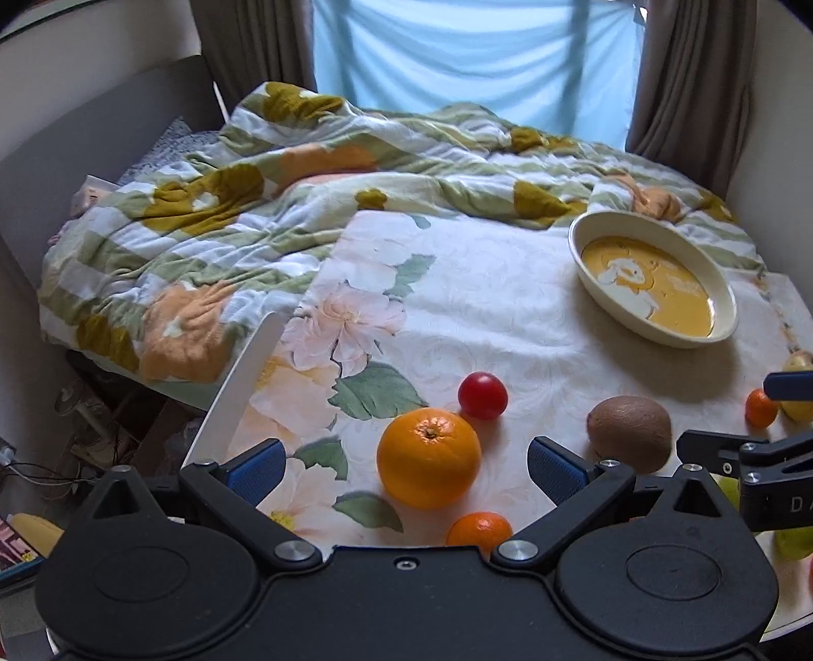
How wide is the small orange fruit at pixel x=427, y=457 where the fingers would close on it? 2.1 in
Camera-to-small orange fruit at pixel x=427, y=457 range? 7.2 in
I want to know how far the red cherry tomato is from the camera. 9.1 in
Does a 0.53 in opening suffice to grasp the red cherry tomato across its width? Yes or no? no
